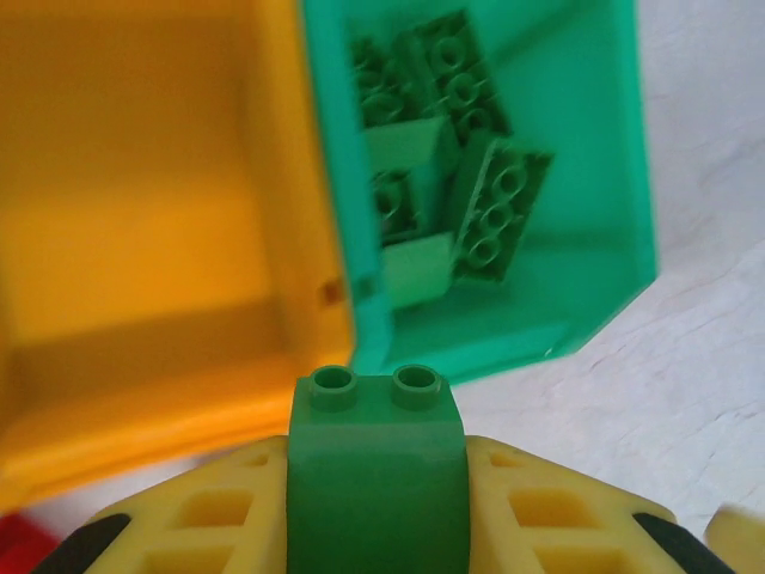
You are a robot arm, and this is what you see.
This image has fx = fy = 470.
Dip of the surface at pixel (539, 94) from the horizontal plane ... 88 degrees
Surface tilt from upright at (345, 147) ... 89 degrees
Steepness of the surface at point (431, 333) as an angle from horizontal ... 83 degrees
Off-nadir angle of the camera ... 20 degrees
